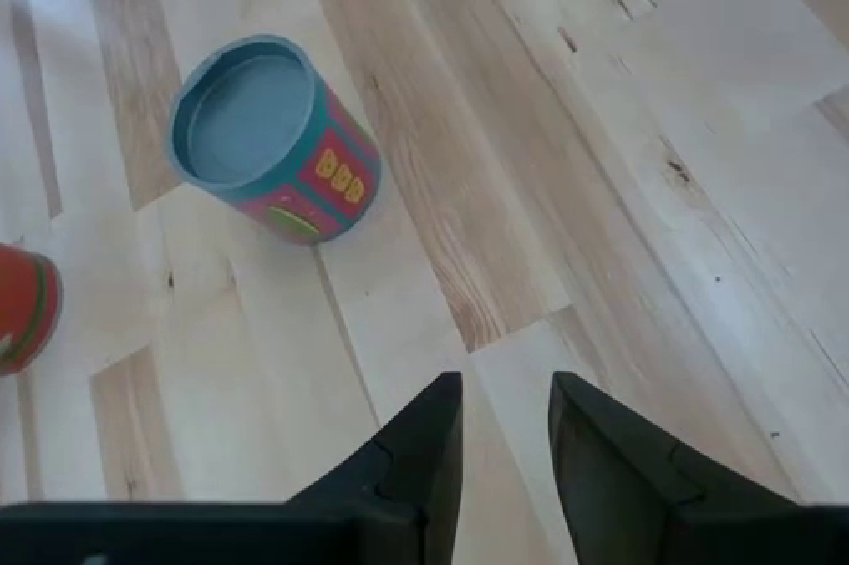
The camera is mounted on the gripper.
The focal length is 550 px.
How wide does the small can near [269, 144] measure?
around 5.7 centimetres

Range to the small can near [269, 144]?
around 20.2 centimetres

